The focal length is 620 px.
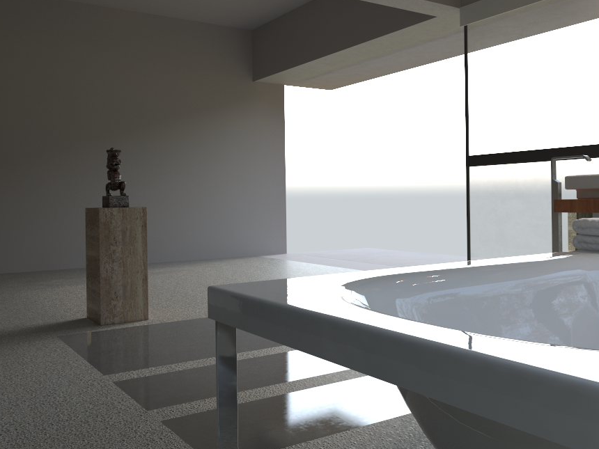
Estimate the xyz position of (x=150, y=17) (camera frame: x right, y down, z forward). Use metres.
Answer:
(-1.79, -2.50, 7.39)

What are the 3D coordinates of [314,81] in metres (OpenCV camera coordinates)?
(0.20, -1.91, 8.19)

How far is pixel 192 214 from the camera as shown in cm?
776

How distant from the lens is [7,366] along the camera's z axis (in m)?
2.82

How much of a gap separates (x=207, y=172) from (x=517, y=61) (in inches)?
159

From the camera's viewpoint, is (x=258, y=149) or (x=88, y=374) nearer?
(x=88, y=374)

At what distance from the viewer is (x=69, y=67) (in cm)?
692

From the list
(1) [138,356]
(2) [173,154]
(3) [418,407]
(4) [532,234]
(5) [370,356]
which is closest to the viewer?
(5) [370,356]

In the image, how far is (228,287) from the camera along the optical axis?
1586 millimetres

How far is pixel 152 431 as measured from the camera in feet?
6.53

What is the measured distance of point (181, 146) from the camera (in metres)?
7.65

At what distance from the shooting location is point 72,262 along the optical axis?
700 cm

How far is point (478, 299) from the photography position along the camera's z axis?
188 cm

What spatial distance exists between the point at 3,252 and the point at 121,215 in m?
3.54

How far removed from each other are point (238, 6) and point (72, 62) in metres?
1.98

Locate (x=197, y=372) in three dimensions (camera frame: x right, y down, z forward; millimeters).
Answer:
(-433, 627, 2661)

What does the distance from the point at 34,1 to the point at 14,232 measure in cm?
252

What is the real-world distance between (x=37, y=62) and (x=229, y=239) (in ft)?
9.98

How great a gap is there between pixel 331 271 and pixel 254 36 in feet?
11.8

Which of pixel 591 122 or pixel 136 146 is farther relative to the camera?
pixel 136 146

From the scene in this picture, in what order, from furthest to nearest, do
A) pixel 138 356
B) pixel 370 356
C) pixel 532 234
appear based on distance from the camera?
pixel 532 234, pixel 138 356, pixel 370 356

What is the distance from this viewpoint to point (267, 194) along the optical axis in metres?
8.32

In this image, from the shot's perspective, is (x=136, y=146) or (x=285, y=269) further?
(x=136, y=146)
